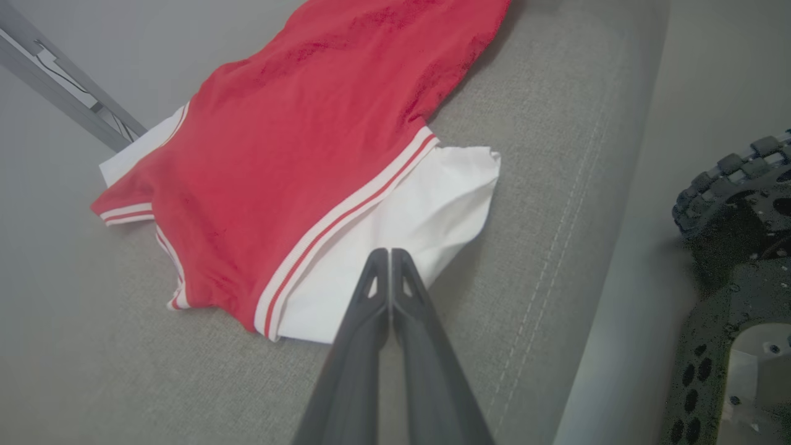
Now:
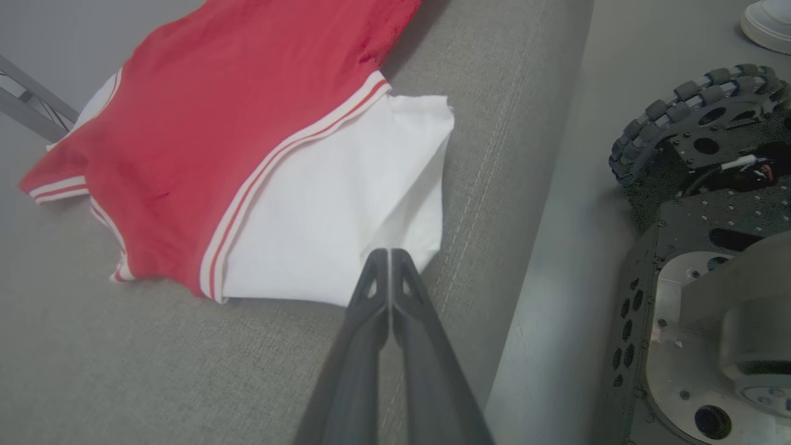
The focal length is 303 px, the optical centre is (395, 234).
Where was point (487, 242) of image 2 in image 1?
[562, 311]
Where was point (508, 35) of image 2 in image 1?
[585, 90]
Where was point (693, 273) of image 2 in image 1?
[772, 347]
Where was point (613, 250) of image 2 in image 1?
[675, 307]
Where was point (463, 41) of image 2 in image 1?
[539, 95]
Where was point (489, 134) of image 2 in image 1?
[566, 194]
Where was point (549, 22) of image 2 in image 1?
[627, 76]
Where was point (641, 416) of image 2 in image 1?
out of view
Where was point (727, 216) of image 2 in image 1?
out of view
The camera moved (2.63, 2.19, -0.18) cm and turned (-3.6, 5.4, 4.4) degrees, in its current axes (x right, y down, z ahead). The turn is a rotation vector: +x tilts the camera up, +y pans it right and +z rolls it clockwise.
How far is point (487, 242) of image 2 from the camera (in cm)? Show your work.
Match in image 1: (562, 311)
Lens distortion: small
Corrected for the turn = (562, 311) rotated by (3.6, -5.4, -4.4) degrees = (529, 277)
Shift in x = 529 - 487 = 42 px
Pixels from centre = 529 - 395 = 134 px
Depth = (focal length × move right - pixels from centre × move ahead) / shift = (303 × 2.63 - 134 × (-0.18)) / 42 = (796.89 - (-24.12)) / 42 = 821.01 / 42 = 19.5 cm
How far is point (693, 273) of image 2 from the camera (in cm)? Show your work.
Match in image 1: (772, 347)
Lens distortion: too large to triangulate
Depth ≈ 29.1 cm
